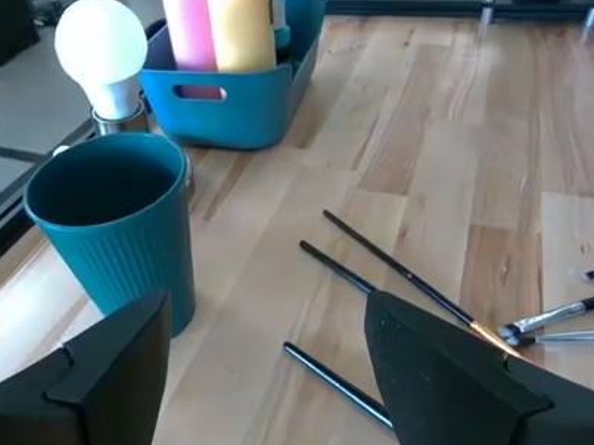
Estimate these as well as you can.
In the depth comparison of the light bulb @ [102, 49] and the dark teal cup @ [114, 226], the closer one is the dark teal cup.
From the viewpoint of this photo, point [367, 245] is 0.330m away.
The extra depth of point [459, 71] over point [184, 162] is 0.297m.
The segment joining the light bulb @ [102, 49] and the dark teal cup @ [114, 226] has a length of 0.145m.
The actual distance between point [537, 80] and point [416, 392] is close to 0.493m.
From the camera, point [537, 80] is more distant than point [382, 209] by 0.139m.
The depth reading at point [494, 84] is 0.499m.
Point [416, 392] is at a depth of 0.087m.
